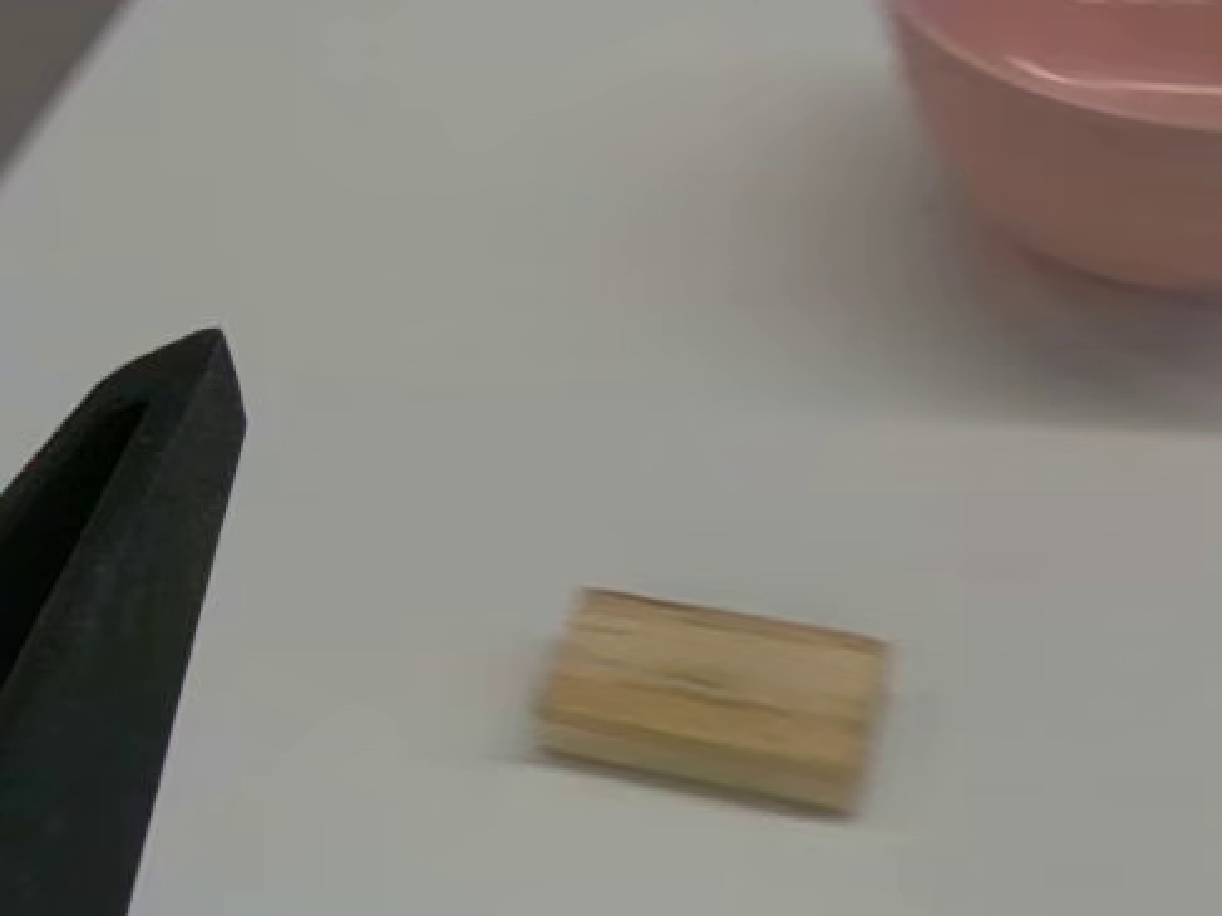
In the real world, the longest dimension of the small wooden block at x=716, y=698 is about 6.0 cm.
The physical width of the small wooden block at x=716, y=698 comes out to 3.3 cm.
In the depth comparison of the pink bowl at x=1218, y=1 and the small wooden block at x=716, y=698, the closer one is the small wooden block.
